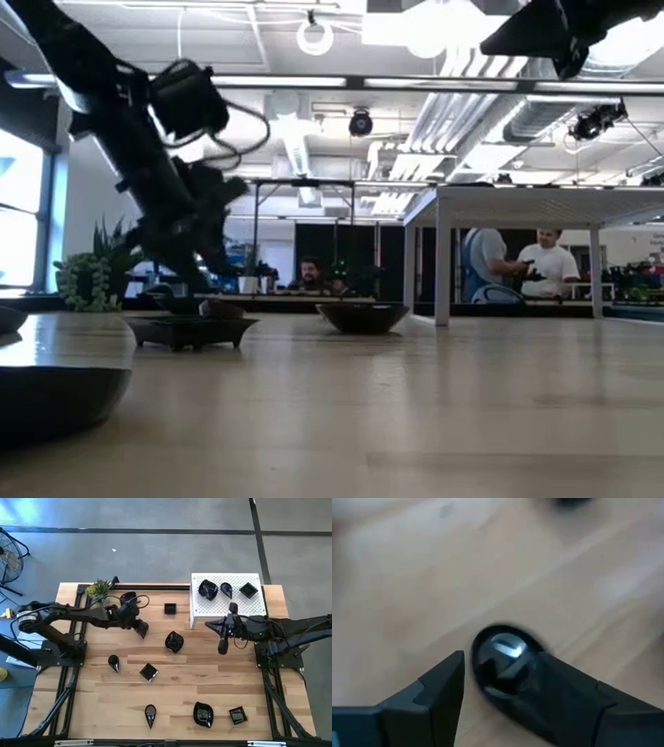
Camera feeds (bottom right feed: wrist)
Along the approach direction, how far is the small glossy black round plate at pixel [500, 660] past the fingertips, in cm? Number only.
1.7
Estimate the left/right move needed to align the gripper with the small glossy black round plate at pixel [500, 660]. I need it in cm. Number only. Use signs: + is right.
-0.1
